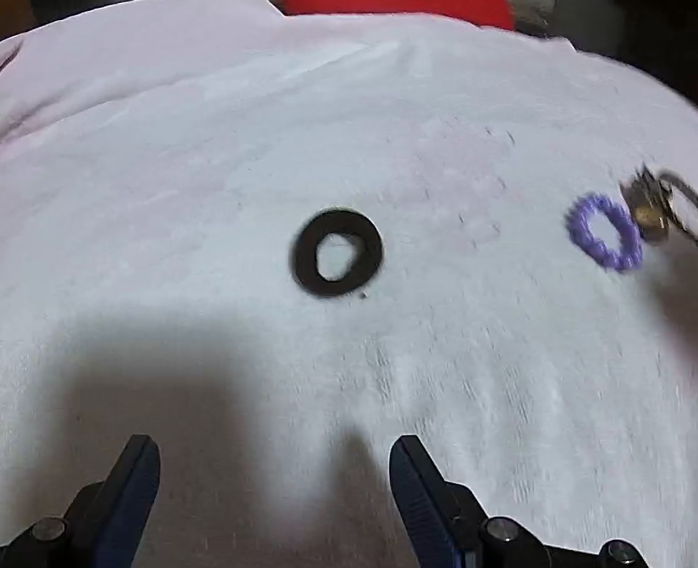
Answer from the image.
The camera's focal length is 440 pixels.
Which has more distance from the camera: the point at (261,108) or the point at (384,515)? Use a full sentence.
Depth comparison of the point at (384,515) and the point at (261,108): the farther is the point at (261,108).
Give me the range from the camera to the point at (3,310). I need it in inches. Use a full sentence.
Along the camera's viewing axis, the point at (3,310) is 7.2in out.
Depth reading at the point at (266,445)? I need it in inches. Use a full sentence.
The camera is separated from the point at (266,445) by 5.8in.
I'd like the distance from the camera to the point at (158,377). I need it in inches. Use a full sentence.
The camera is separated from the point at (158,377) by 6.5in.
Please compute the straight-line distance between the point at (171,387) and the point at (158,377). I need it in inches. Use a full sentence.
Going straight from the point at (171,387) to the point at (158,377) covers 0.3in.
